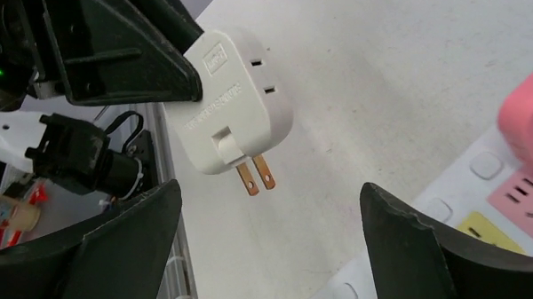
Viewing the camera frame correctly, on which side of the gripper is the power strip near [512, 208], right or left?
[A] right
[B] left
A
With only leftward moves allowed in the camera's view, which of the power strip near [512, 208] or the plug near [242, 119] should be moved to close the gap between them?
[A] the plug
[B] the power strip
B
